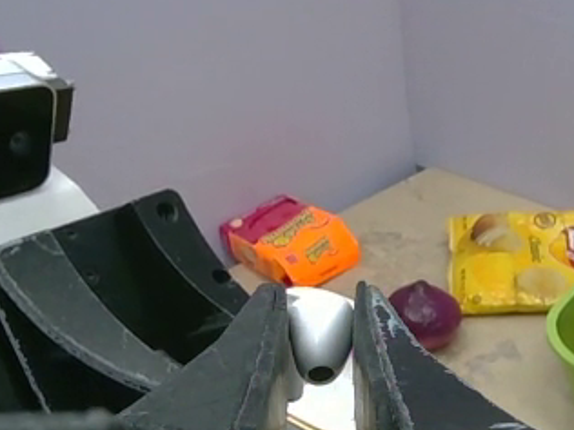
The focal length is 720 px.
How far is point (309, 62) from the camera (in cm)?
92.4
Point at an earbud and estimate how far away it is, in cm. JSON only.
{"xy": [320, 312], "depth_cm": 13.9}
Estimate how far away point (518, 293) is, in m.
0.721
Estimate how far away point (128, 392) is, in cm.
19.7
